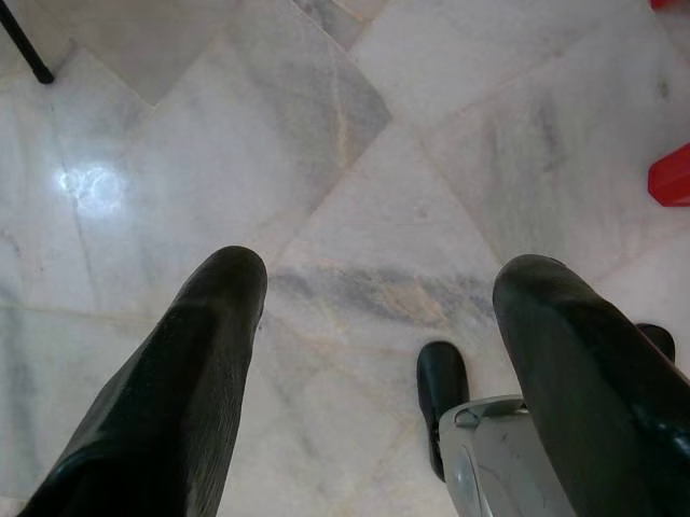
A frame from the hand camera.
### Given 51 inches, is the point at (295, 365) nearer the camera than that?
yes

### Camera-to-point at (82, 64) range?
approx. 28.5 inches

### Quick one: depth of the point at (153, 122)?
approx. 27.5 inches

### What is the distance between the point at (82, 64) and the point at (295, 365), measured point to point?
approx. 24.1 inches

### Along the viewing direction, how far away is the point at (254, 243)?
approx. 26.2 inches

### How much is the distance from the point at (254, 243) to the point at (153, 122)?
approx. 10.4 inches

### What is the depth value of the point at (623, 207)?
approx. 24.2 inches

